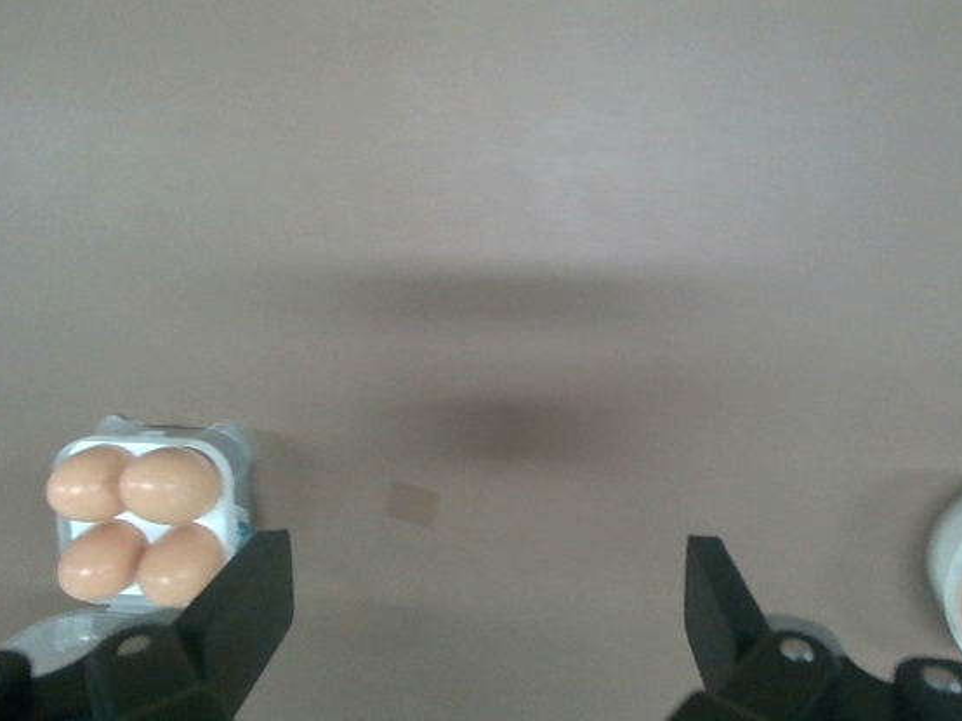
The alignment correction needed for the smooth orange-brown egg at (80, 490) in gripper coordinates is 23.6cm left and 6.2cm down.
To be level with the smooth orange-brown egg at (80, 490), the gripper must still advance 19.3cm.
